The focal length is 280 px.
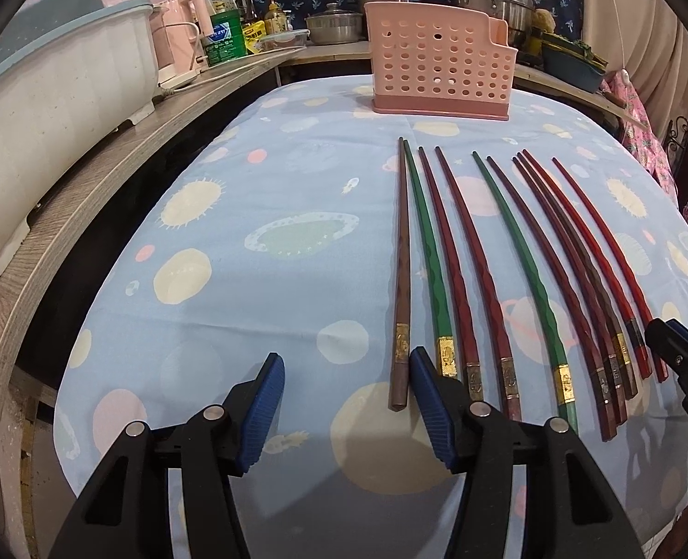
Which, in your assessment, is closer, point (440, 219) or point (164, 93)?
point (440, 219)

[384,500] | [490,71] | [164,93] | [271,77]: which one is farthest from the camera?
[271,77]

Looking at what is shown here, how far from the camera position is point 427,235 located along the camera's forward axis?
167 mm

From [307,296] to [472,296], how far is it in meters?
0.088

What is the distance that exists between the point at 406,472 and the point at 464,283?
10.0 cm

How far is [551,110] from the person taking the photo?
335mm

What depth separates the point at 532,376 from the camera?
0.357 ft

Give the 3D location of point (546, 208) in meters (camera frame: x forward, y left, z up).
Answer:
(0.174, -0.157, 0.055)

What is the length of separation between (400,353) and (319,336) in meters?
0.040

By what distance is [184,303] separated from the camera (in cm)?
15.6

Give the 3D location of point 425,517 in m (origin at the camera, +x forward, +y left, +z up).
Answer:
(0.079, -0.032, -0.094)

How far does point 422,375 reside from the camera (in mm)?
100

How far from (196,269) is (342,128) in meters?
0.211

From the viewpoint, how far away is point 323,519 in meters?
0.083

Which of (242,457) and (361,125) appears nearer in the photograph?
(242,457)

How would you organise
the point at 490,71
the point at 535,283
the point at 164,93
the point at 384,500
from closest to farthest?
the point at 384,500 < the point at 535,283 < the point at 490,71 < the point at 164,93

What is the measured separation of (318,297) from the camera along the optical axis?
0.489 feet

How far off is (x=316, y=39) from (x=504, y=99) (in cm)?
72.0

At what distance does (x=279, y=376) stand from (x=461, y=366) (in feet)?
0.268

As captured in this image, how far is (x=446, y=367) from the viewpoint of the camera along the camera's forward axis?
11.5 centimetres

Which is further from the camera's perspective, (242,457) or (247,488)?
(247,488)

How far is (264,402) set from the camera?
89mm

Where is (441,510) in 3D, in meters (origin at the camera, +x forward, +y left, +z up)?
(0.080, -0.039, -0.092)
